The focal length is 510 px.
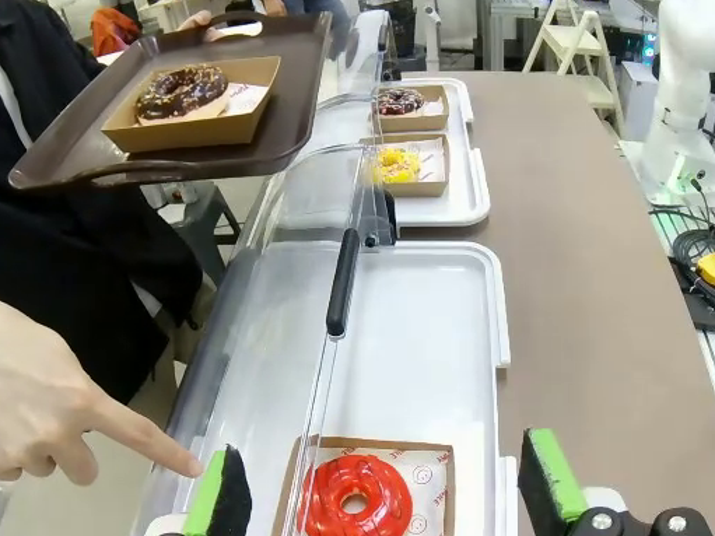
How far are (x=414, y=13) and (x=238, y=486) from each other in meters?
3.005

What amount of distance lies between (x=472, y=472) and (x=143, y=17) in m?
4.683

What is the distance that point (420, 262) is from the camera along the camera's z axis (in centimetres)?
60.7

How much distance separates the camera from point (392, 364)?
517 mm

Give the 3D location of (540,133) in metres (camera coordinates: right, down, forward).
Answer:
(0.320, -0.237, 0.828)

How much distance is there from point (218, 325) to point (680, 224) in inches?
33.58

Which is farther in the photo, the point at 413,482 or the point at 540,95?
the point at 540,95

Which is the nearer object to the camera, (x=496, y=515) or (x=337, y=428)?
(x=496, y=515)

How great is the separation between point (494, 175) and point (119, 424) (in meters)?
0.653

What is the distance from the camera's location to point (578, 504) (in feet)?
0.317

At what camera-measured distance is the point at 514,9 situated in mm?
1963

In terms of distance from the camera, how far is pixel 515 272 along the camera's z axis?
1.969 feet

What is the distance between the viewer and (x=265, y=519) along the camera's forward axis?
40.9 centimetres

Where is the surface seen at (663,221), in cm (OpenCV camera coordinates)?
(59.5, -9.7, 86.1)

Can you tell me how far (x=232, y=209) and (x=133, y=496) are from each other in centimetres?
120.7

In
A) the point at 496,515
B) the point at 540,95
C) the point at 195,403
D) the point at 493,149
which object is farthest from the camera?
the point at 540,95

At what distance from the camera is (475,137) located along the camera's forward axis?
829 mm

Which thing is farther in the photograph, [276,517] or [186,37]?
[186,37]

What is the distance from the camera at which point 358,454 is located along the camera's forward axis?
43.4cm

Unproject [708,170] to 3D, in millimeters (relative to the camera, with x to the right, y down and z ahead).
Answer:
(726, -213, 861)

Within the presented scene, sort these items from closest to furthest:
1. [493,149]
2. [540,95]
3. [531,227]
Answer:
[531,227]
[493,149]
[540,95]

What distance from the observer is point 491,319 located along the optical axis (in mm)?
523

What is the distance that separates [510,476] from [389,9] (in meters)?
2.632
